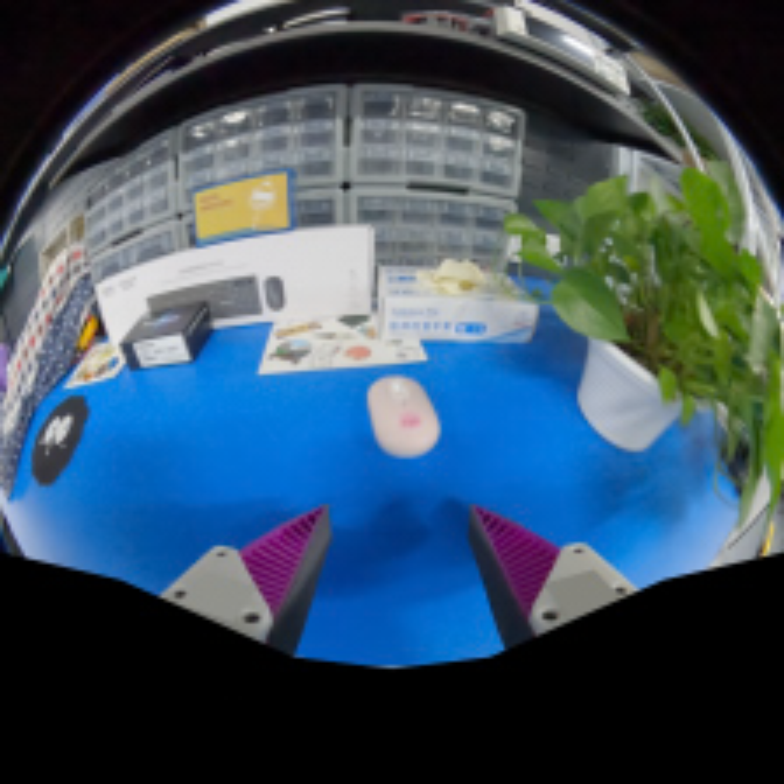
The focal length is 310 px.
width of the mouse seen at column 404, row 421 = 5.7 centimetres
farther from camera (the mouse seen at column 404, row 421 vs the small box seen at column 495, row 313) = the small box
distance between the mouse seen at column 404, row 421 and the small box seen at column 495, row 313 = 22.9 centimetres
